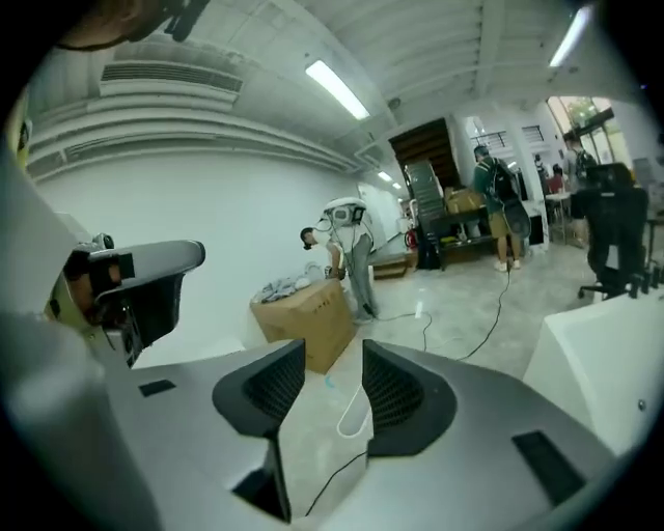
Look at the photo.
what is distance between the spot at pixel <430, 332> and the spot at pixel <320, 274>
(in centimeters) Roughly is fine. Estimated: 143 cm.
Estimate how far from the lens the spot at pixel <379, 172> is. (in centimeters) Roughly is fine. I'd say 421 cm.
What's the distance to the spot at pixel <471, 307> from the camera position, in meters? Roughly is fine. The depth is 1.22 m.
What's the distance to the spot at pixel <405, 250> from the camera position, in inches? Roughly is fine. About 137 in.
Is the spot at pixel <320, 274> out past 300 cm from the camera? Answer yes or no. No.
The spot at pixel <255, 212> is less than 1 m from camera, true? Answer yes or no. No.
